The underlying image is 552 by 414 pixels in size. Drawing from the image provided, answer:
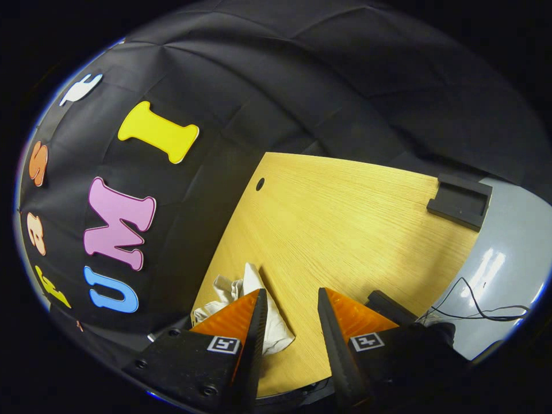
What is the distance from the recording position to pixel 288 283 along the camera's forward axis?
1.083ft

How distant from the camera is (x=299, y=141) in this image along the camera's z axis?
0.775 meters

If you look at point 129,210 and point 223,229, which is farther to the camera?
point 223,229

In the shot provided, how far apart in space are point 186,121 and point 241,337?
2.244ft

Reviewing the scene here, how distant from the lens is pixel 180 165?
0.591 meters

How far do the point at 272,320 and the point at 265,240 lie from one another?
23.3 cm

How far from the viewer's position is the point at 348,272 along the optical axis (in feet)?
0.777

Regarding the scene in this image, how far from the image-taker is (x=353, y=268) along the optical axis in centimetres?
23.3

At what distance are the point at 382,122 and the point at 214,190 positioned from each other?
745mm

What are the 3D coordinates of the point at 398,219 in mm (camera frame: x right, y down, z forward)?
(159, 18, 202)

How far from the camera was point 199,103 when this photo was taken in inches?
20.24

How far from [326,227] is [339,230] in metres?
0.031

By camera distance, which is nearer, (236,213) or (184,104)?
(184,104)

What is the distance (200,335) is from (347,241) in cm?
24.7

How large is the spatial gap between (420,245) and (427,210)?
0.158ft

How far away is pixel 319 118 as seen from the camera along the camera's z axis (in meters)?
0.647

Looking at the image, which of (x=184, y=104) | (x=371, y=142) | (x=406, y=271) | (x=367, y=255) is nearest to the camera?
(x=406, y=271)

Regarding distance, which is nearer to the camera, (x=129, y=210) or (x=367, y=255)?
(x=367, y=255)

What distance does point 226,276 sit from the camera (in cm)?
57.7

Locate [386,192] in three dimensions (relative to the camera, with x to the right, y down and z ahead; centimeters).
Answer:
(15.9, -2.4, 23.2)

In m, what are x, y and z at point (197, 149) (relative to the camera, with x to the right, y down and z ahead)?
(-0.287, -0.238, 0.601)

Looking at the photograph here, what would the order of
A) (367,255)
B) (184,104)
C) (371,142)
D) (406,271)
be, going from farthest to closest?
(371,142), (184,104), (367,255), (406,271)

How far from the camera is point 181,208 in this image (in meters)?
0.639
